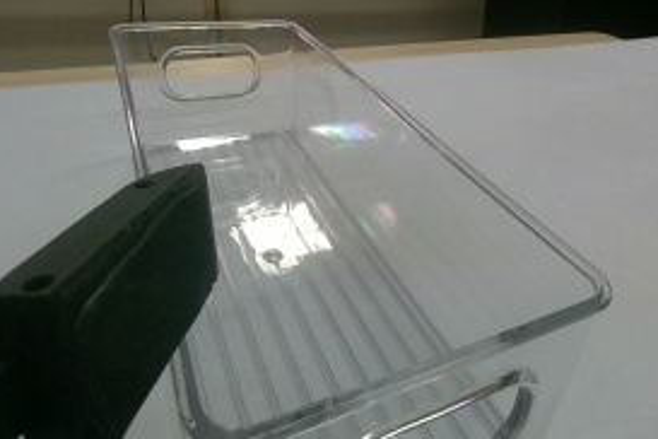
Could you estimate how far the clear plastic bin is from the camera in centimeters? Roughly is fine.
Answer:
22 cm
